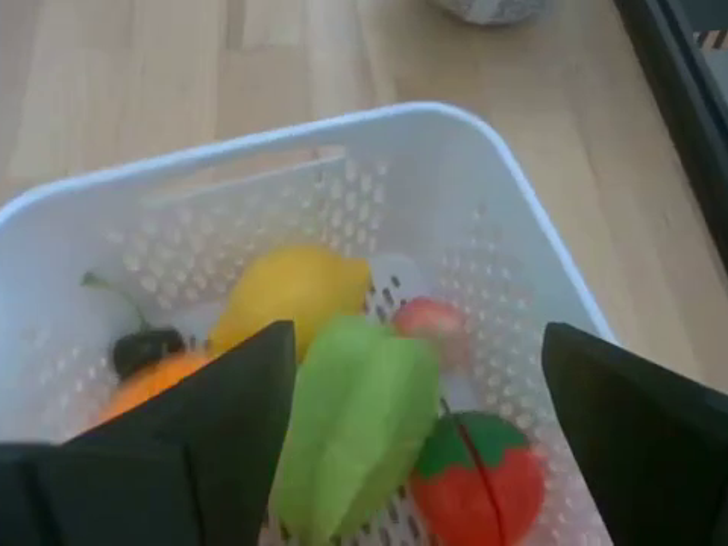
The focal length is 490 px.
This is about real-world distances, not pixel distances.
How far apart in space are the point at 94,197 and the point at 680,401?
14.1 cm

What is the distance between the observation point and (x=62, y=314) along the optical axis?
148 mm

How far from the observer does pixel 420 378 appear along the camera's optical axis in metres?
0.160

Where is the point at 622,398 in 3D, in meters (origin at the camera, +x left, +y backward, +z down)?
(-0.042, -0.079, 0.020)

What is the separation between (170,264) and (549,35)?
0.259 metres

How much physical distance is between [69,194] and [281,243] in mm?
69

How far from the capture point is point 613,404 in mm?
82

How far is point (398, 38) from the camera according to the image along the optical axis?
28.0 cm

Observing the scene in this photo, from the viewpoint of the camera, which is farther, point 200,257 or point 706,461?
point 200,257

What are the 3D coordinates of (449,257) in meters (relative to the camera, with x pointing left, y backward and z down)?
(-0.033, -0.192, -0.006)

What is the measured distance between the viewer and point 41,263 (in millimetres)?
136

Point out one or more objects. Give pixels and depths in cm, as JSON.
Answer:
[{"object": "yellow lemon", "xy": [290, 291], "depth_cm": 16.7}, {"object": "tub", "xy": [64, 228], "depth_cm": 13.6}, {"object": "light green fruit", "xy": [358, 417], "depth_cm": 14.8}]

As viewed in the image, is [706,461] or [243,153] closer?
[706,461]

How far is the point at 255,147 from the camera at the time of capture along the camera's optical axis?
0.140 metres

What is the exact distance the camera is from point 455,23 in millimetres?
289

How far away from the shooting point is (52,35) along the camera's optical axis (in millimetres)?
258

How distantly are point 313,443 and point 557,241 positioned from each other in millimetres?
94

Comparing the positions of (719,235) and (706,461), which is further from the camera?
(719,235)
